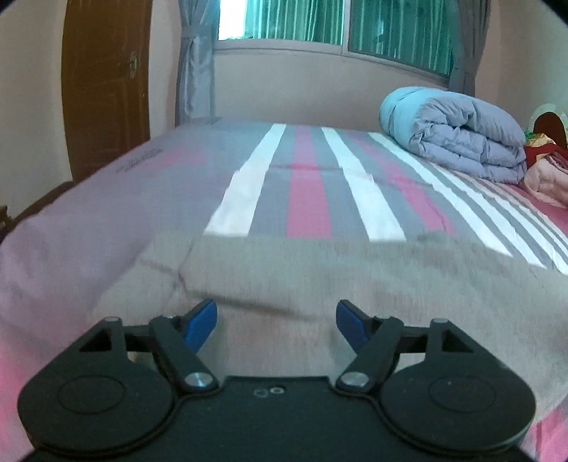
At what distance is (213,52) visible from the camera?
3.910 ft

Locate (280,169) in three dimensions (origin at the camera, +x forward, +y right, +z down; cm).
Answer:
(48.9, 0.4, -13.6)

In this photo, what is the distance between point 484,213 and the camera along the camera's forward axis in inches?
15.48

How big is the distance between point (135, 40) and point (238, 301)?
1738mm

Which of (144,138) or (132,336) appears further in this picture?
(144,138)

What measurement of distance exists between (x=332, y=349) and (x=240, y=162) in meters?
0.441

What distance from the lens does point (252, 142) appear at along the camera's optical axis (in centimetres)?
67.5

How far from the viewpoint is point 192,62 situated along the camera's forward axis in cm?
110.2

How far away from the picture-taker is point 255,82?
1.301 metres

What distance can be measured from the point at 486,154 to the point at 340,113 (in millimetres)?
941

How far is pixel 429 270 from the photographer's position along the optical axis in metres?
0.236

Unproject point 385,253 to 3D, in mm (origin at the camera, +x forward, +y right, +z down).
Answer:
(256, 109, 13)

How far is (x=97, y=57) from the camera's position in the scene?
1.065 m

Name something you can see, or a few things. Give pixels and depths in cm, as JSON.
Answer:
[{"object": "brown door", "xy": [106, 85], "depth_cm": 119.3}, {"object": "rolled blue-grey duvet", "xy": [458, 135], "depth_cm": 64.4}, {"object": "striped bed sheet", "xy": [309, 192], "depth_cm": 40.4}]

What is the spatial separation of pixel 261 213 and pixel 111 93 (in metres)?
1.632

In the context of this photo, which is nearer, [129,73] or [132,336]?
[132,336]

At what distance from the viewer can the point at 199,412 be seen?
48mm

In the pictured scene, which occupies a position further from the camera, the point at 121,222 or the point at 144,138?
the point at 144,138
